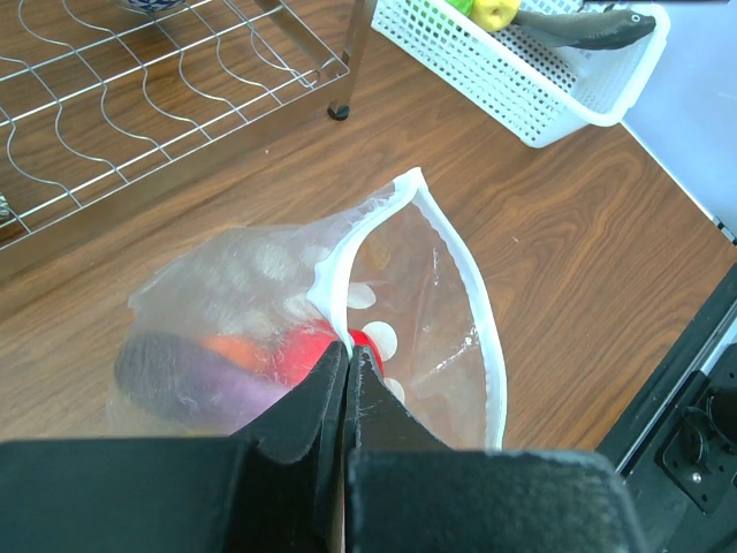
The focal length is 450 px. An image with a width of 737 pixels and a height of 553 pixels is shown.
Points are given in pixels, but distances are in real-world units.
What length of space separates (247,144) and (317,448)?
38.4 centimetres

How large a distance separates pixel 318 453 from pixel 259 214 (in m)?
0.379

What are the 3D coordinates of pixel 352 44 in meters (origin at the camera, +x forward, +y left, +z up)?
(0.405, 0.021, 0.214)

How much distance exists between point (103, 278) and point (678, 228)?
65.6cm

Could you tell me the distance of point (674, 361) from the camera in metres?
0.498

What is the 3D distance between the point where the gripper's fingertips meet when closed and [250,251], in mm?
263

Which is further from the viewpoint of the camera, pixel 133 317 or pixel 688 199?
pixel 688 199

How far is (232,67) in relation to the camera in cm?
47.5

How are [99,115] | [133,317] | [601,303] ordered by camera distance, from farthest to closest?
[601,303] → [99,115] → [133,317]

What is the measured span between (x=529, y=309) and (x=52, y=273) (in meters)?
0.437

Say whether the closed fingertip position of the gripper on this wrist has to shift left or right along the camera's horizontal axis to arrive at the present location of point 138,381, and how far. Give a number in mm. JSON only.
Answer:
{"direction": "left", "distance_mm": 170}

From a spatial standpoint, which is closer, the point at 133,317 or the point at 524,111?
the point at 133,317

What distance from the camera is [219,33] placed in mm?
477

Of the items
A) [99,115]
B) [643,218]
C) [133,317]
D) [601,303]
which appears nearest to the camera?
[133,317]

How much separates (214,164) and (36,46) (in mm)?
197

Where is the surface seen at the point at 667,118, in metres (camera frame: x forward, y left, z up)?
(0.632, -0.415, 0.231)

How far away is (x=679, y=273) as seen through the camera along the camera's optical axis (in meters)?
0.548

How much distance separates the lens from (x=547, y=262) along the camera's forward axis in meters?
0.498

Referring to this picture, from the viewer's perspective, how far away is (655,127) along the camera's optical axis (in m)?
0.650

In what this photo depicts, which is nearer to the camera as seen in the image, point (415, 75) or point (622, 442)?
point (622, 442)

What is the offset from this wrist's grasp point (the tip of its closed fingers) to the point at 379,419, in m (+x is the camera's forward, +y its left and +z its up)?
(-0.059, -0.009, -0.003)

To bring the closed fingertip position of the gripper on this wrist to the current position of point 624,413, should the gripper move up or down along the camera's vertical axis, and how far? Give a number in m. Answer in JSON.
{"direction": "down", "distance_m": 0.112}

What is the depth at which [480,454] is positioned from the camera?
0.036 m

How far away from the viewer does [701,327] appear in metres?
0.527

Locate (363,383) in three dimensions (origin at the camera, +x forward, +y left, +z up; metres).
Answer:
(0.111, 0.003, -0.025)

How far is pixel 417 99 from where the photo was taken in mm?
530

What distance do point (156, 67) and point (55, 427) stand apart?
1.133ft
